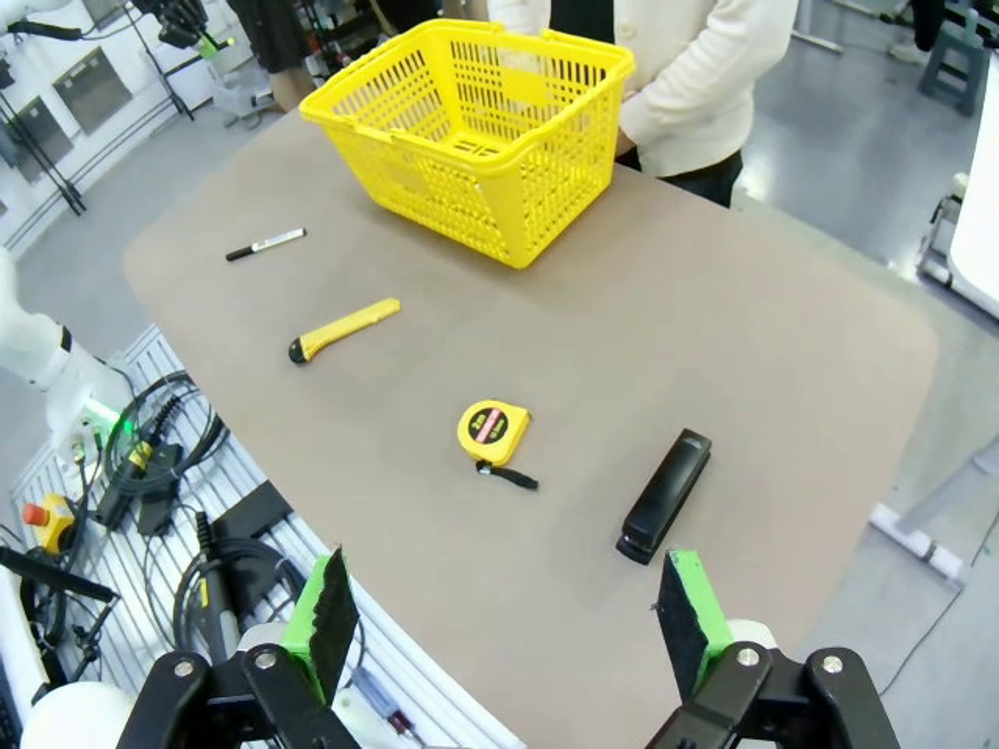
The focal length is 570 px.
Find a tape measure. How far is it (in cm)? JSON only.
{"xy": [490, 428], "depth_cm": 52.9}
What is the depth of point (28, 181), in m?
2.875
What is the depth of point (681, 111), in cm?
65.3
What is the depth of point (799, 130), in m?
2.035
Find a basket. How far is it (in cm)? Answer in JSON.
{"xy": [473, 128], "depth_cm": 79.3}
